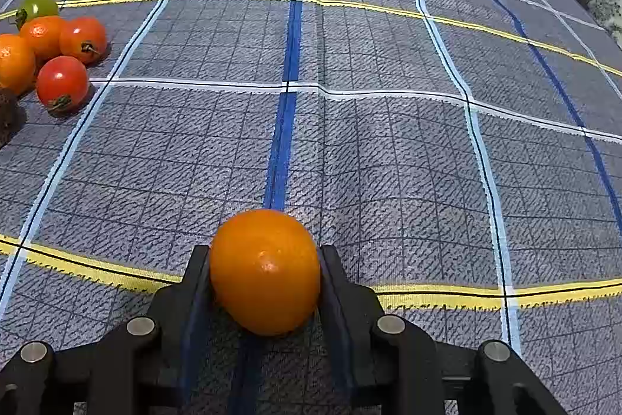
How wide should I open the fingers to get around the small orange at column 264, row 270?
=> Approx. 1.3 in.
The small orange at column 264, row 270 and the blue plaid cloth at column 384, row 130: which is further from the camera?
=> The blue plaid cloth.
